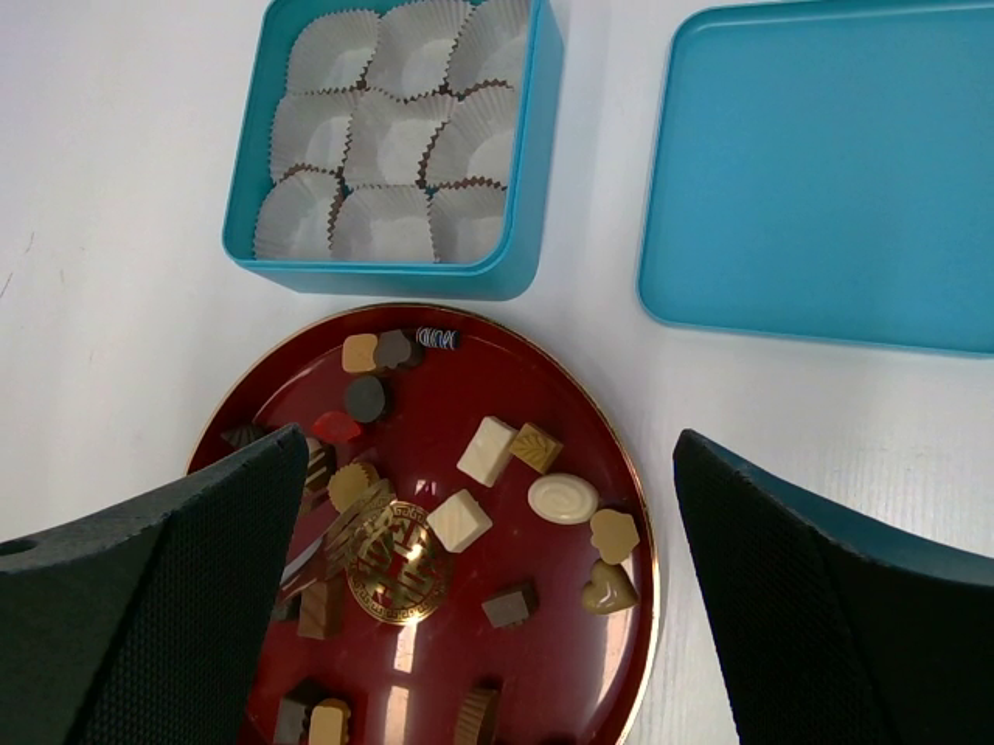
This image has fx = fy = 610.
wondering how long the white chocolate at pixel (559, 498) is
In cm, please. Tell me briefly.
3.7 cm, roughly.
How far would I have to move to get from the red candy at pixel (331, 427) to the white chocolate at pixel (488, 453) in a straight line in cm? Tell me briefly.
10.5 cm or so.
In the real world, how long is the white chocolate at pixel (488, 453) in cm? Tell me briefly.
around 3.5 cm
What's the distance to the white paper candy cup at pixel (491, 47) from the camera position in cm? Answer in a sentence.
I'd say 36.9 cm.
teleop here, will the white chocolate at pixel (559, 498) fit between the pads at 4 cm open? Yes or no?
yes
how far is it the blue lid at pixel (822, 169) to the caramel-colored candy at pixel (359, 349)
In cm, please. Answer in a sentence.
My estimate is 27.8 cm.
